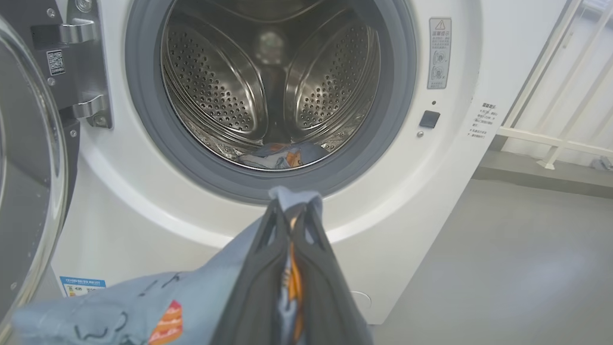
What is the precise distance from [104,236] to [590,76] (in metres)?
2.013

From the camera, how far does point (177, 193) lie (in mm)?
382

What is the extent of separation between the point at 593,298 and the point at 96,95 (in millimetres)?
1239

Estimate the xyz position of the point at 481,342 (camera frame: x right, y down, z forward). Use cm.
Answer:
(37.2, 36.2, 64.1)

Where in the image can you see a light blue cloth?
(114, 322)

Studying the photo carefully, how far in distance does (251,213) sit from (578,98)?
5.961 feet

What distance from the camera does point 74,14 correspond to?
0.247m

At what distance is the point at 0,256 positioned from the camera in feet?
0.653

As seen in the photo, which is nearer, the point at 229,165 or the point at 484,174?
the point at 229,165

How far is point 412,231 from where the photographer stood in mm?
454

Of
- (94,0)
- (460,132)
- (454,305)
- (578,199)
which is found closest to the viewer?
(94,0)

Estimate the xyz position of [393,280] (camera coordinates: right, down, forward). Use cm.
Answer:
(14.9, 18.5, 51.6)

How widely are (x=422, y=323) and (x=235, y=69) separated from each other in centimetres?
67.3

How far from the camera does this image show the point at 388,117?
364mm

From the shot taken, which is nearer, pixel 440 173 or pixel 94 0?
pixel 94 0

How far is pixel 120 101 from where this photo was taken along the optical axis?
306mm

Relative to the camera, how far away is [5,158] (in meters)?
0.192

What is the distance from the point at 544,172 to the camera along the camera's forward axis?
4.761 ft
